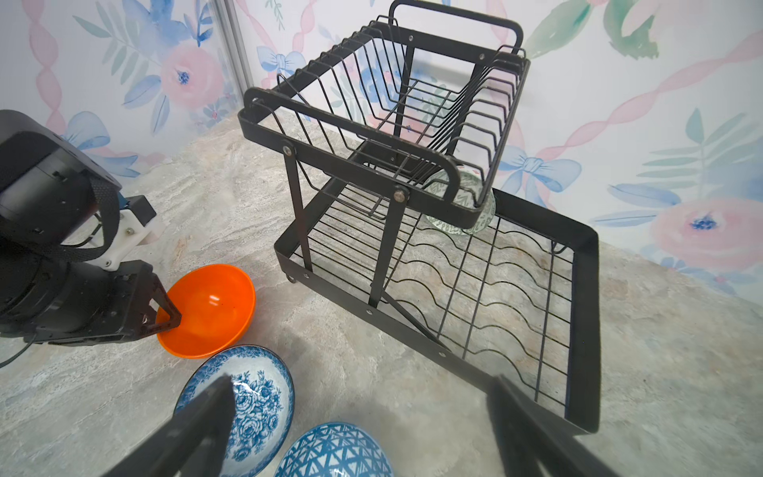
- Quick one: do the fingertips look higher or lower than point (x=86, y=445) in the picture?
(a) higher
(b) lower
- a
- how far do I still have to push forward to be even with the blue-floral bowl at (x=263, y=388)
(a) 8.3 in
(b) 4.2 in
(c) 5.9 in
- c
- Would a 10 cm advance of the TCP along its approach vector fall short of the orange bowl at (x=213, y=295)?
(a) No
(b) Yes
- b
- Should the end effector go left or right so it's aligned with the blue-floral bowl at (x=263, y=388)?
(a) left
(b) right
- a
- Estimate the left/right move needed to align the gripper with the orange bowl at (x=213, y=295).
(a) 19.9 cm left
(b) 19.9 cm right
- a
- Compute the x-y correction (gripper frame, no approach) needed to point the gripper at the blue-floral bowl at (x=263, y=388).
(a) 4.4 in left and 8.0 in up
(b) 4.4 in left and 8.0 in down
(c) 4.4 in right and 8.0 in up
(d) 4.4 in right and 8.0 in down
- b
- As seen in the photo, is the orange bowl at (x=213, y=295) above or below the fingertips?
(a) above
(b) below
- a
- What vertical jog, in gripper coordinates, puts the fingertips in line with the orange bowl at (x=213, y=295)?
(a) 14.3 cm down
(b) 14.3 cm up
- a
